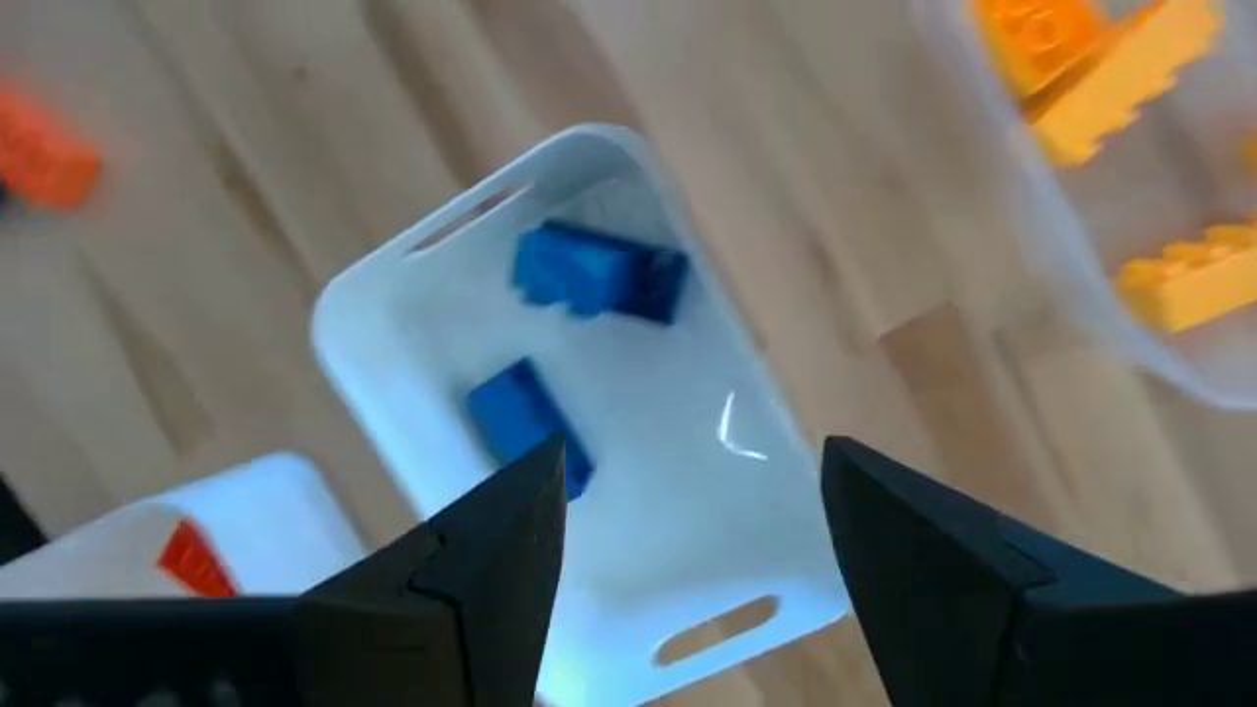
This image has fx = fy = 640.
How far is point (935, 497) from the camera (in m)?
0.080
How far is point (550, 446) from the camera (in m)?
0.103
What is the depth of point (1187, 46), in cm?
22.5
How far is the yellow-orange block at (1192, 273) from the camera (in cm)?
25.4
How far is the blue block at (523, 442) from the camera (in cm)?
29.9
